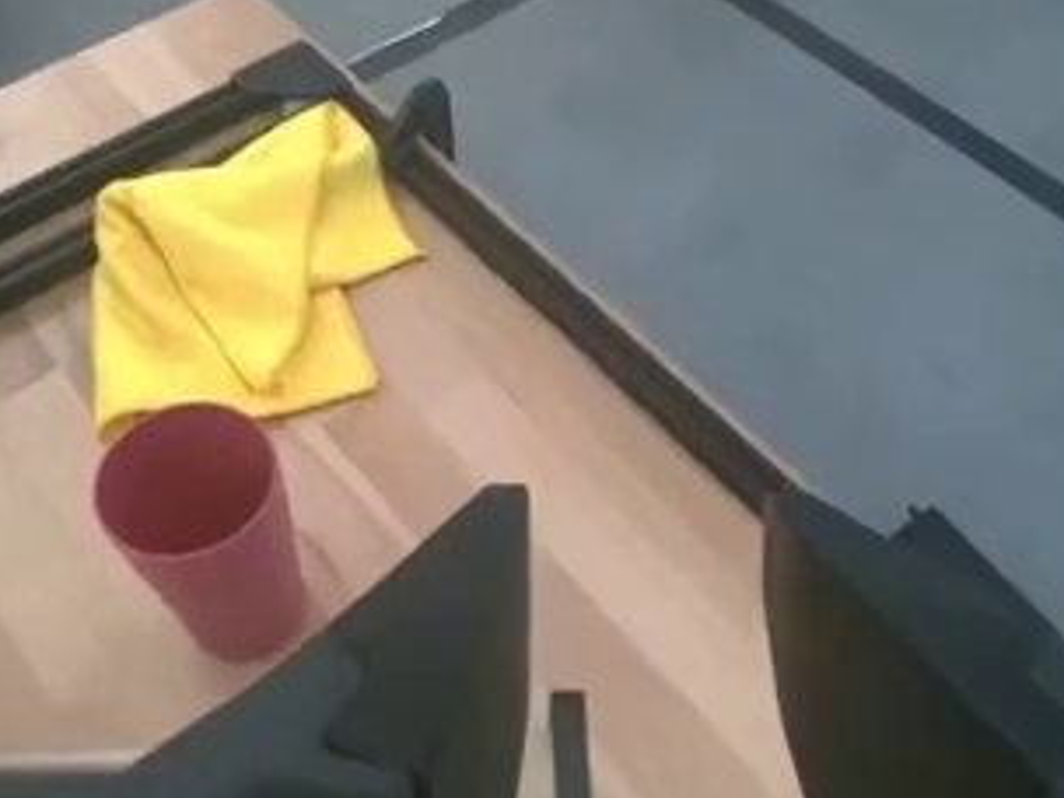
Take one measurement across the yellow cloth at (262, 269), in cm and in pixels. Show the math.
Actual size ≈ 19.0 cm
Opposite edges: (97, 311), (403, 235)
Apparent size = √((403 − 97)² + (311 − 235)²) = 315 px
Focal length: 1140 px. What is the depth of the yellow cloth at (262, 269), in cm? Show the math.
Distance from the camera = focal length × actual size / apparent size = 1140 × 19.0 / 315 = 68.8 cm
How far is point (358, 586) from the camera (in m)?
0.592
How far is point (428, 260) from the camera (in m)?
0.727
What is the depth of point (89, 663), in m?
0.564
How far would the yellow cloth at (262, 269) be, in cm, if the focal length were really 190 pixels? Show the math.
Distance from the camera = focal length × actual size / apparent size = 190 × 19.0 / 315 = 11.5 cm
